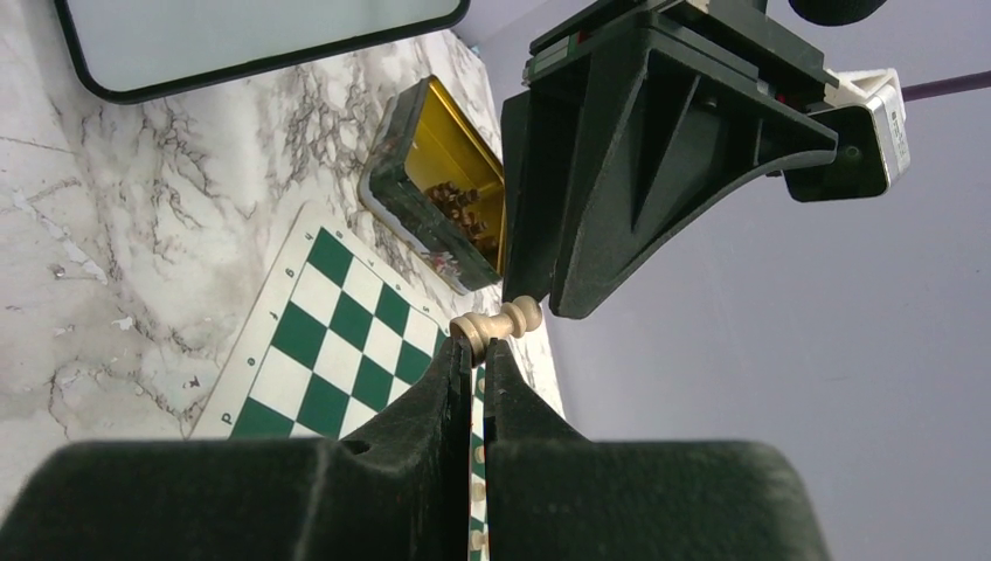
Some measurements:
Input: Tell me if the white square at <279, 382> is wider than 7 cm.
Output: no
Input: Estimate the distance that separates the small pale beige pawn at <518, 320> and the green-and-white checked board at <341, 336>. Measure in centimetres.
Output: 26.6
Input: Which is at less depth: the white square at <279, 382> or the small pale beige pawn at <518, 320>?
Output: small pale beige pawn
